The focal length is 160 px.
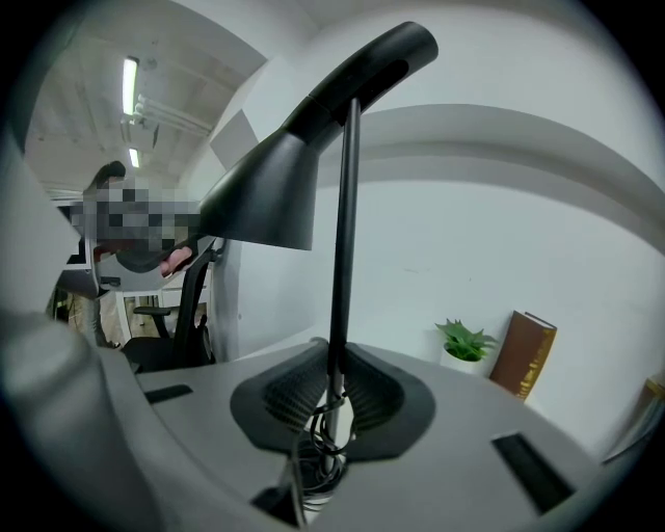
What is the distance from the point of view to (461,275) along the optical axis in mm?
361

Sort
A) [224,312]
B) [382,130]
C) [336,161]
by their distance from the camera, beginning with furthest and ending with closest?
1. [224,312]
2. [336,161]
3. [382,130]

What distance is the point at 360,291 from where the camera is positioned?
0.513 metres

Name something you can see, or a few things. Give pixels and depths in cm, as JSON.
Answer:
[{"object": "thin stem", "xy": [343, 230], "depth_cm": 9.8}]

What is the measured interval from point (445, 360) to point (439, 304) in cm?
15.1

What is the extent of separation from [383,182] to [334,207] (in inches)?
7.96

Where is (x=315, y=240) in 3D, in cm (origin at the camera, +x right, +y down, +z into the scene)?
(-7.5, -9.7, 61.6)

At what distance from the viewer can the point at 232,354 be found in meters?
0.631

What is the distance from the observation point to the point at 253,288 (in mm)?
632

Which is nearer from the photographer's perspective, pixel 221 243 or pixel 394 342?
pixel 394 342

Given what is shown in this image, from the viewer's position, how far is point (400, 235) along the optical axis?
1.481ft

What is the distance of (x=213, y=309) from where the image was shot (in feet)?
2.443

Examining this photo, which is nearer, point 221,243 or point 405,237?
point 405,237

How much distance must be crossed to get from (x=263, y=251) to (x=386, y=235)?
511 millimetres

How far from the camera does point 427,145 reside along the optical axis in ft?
1.296

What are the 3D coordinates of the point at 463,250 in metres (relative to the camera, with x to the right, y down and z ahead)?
(0.357, -0.039, 0.359)

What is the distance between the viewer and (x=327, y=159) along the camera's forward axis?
1.954 ft

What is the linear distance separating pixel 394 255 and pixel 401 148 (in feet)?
1.223
